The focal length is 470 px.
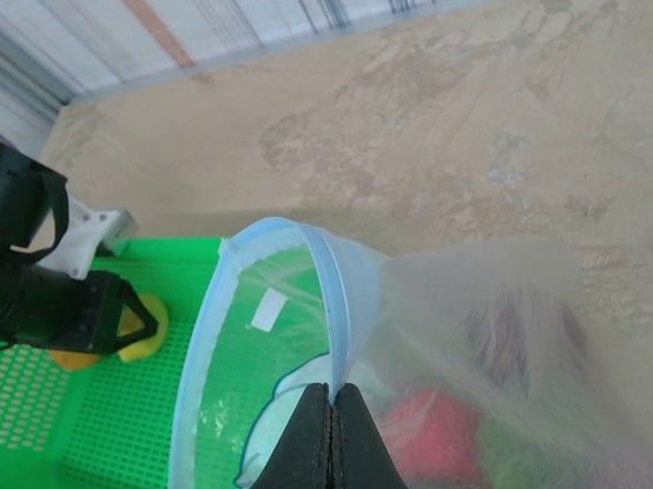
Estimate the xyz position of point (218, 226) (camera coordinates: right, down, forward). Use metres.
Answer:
(-0.122, -0.020, 0.528)

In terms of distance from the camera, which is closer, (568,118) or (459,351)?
(459,351)

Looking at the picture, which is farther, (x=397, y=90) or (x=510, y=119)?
(x=397, y=90)

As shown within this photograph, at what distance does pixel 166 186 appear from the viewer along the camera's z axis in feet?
1.963

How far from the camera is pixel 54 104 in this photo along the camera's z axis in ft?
2.748

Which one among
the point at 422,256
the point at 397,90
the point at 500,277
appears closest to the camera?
the point at 500,277

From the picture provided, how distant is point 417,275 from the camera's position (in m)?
0.384

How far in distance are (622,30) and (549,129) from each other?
121 millimetres

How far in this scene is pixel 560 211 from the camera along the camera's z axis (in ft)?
1.238

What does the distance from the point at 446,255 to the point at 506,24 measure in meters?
0.273

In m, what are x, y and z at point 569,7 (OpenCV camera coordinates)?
(0.244, -0.237, 0.464)

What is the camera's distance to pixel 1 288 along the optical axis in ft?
1.036

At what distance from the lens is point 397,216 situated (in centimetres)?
43.8

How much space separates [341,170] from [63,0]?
50.5 centimetres

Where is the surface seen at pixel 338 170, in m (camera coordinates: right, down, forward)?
(0.013, -0.078, 0.493)

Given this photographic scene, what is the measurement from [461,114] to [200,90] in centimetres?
38.4

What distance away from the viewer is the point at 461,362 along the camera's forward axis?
33.4 centimetres

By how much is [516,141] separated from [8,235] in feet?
1.343

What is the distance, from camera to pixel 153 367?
474 millimetres

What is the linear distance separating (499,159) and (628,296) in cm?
15.8

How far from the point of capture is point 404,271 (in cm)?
39.1

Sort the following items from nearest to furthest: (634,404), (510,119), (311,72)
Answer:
(634,404) → (510,119) → (311,72)

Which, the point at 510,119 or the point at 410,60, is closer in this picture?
the point at 510,119
